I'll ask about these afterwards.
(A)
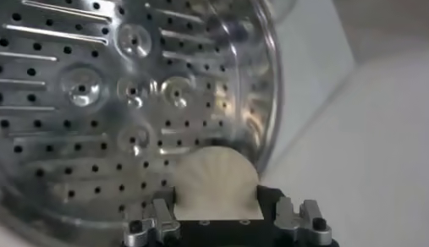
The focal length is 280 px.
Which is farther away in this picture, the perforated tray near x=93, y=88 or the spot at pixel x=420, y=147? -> the spot at pixel x=420, y=147
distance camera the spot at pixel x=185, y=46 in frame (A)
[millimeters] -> 329 mm
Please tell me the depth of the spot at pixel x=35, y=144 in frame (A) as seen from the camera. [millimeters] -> 246 mm
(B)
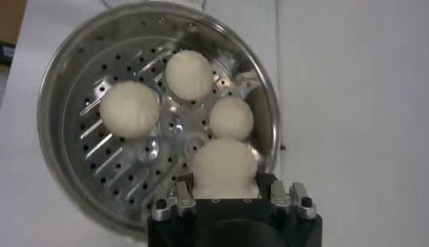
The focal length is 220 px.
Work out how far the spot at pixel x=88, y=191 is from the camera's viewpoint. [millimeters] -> 272 mm
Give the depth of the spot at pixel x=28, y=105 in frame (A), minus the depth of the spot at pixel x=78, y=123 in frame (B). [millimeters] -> -44 mm
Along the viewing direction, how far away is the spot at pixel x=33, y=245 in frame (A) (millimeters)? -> 206 mm
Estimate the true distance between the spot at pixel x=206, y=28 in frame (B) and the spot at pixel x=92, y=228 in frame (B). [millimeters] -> 394 mm
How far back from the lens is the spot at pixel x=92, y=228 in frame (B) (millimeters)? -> 394 mm
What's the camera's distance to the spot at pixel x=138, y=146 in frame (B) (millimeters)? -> 310 mm
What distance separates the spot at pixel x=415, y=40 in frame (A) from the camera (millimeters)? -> 730 mm
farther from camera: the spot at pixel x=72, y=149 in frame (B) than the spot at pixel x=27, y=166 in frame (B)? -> no
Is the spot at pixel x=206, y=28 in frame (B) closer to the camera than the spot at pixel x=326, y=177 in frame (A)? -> yes
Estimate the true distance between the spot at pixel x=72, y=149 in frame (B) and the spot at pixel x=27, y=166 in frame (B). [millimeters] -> 181 mm
